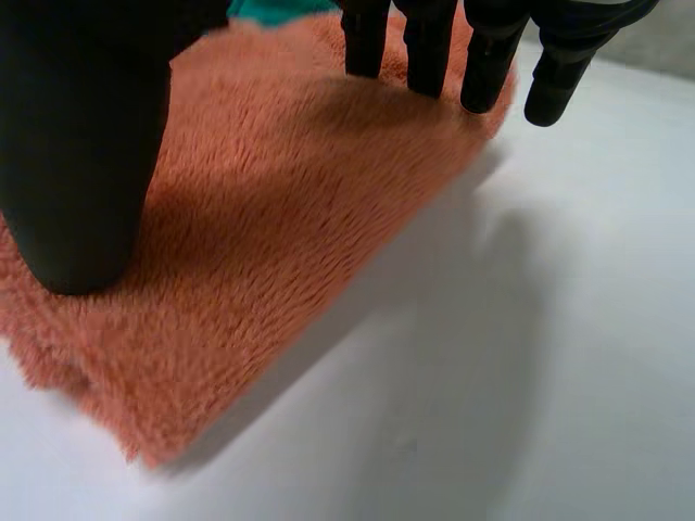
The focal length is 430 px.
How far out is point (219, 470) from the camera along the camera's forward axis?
0.410 ft

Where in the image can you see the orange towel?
(272, 217)
